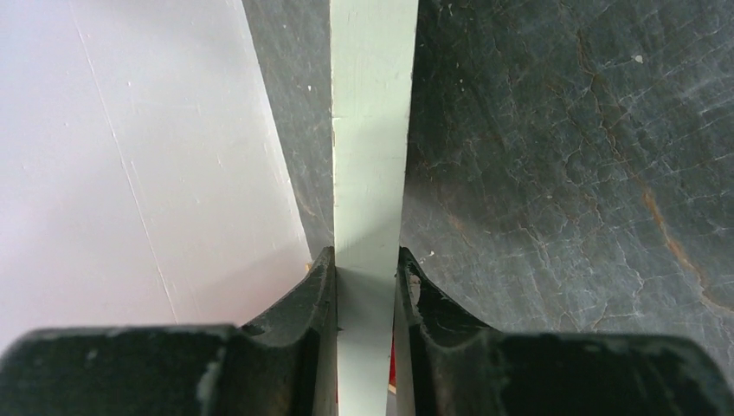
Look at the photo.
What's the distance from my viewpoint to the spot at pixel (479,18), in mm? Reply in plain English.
The spot at pixel (479,18) appears at a camera distance of 290 millimeters.

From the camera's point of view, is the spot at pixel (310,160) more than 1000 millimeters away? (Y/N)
N.

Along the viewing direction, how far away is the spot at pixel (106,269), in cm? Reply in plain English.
Measured from the camera, the spot at pixel (106,269) is 53.9 centimeters away.

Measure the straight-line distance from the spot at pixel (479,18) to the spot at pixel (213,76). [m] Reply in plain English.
The straight-line distance between the spot at pixel (479,18) and the spot at pixel (213,76) is 0.488 meters.

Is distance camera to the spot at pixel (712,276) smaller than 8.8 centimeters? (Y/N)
N.

